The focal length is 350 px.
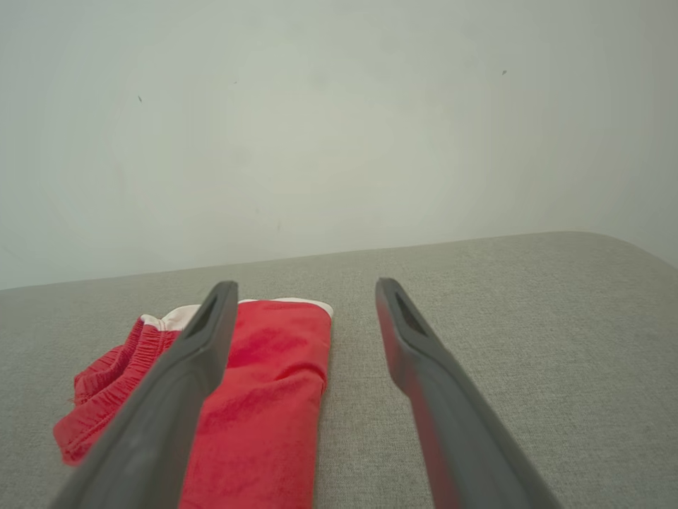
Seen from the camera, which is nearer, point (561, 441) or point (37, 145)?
point (561, 441)

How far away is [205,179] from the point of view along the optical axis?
0.614 metres

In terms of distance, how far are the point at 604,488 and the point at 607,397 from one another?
0.067 m

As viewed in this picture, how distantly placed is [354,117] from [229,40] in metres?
0.223

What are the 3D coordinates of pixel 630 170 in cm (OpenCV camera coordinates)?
(47.6, -13.7, 58.7)

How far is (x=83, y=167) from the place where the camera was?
2.006ft

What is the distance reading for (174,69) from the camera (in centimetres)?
55.3

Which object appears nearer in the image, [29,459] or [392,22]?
[29,459]

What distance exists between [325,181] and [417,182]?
0.514 ft

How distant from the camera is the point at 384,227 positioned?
0.637 metres

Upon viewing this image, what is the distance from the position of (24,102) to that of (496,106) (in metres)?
0.796

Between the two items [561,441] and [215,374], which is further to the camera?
[561,441]

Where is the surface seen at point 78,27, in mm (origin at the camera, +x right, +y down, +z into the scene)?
(-415, -362, 534)

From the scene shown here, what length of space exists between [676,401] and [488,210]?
1.450 ft

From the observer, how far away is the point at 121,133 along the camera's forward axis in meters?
0.589

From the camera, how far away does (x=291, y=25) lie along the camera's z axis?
52.9cm

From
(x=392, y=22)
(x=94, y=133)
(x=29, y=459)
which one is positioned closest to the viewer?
(x=29, y=459)

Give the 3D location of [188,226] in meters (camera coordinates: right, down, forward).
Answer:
(-0.289, -0.054, 0.647)

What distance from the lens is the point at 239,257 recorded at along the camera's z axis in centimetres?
66.7

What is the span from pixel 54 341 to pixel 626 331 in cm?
53.6

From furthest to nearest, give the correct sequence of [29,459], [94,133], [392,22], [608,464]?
[94,133], [392,22], [29,459], [608,464]

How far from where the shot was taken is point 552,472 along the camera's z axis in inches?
7.17

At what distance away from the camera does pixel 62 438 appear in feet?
0.600
